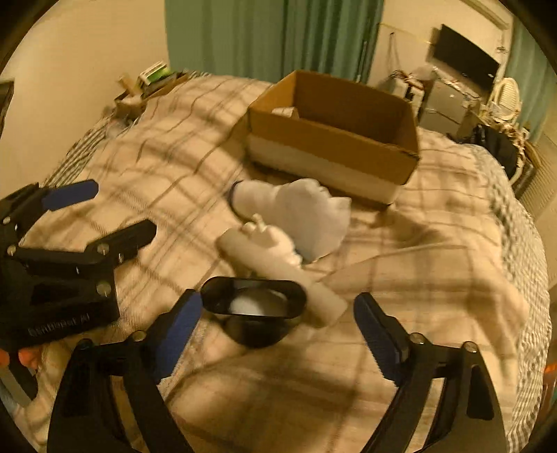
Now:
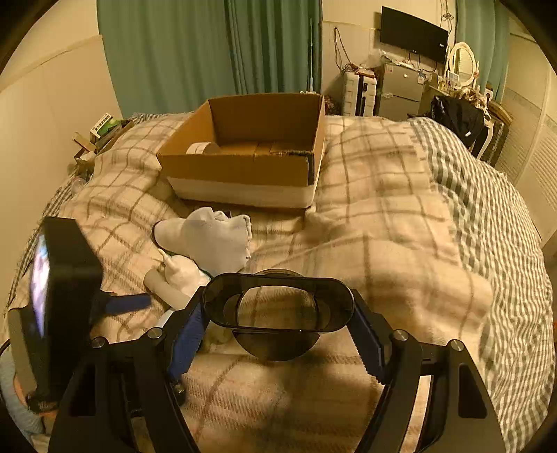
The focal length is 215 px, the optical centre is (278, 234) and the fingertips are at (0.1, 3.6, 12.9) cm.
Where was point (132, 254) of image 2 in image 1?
[203, 212]
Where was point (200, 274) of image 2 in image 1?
[293, 250]
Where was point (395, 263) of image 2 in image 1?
[489, 272]
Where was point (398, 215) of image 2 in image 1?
[466, 231]
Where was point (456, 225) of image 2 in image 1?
[502, 251]
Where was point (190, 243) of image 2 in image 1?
[287, 214]
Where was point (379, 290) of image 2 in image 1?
[478, 292]
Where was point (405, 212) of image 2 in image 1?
[472, 230]
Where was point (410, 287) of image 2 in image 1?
[498, 293]
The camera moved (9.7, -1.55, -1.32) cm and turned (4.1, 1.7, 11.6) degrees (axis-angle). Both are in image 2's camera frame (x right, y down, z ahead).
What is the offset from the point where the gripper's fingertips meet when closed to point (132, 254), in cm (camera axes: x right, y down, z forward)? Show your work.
Same point in image 1: (203, 212)
Lens distortion: too large to triangulate
Estimated depth ≈ 22.2 cm
Right of the camera ≈ -18.2 cm
Down from the camera ≈ 2.5 cm
Offset = (right, down, depth) - fingertips = (-18.2, 2.5, 22.2) - (0.1, 3.6, 12.9) = (-18.3, -1.1, 9.3) cm
Would the fingertips close on that exact spot? no
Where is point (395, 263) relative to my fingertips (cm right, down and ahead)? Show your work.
Same point in image 1: (489, 272)
Lens distortion: too large to triangulate
Estimated depth ≈ 13.0 cm
Right of the camera ≈ 7.9 cm
Down from the camera ≈ 2.0 cm
Offset = (right, down, depth) - fingertips = (7.9, 2.0, 13.0) - (0.1, 3.6, 12.9) = (7.8, -1.6, 0.1) cm
Would the fingertips close on that exact spot? no
